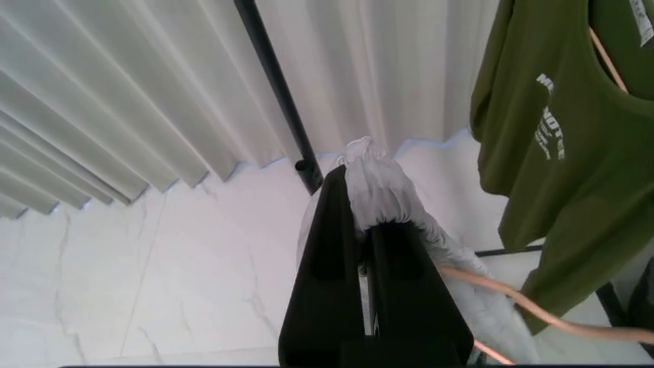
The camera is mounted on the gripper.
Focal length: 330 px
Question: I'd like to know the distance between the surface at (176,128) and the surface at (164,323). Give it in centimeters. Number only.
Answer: 74.0

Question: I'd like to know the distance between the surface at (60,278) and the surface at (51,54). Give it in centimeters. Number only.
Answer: 102.6

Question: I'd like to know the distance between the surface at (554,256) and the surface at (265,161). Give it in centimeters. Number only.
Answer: 121.6

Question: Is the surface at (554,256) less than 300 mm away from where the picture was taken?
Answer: no

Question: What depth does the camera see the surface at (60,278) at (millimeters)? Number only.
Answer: 1475

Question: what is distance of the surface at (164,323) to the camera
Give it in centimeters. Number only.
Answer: 125.5

